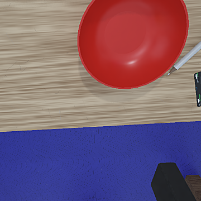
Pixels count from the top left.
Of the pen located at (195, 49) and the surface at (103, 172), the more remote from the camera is the surface at (103, 172).
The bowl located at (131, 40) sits 349 mm from the camera.
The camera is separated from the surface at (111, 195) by 2207 mm.
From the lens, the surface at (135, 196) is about 2267 mm away.
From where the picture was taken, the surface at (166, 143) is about 1860 mm away.
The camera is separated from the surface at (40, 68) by 356 mm.
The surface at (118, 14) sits 323 mm from the camera.
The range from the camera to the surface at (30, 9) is 302 mm.
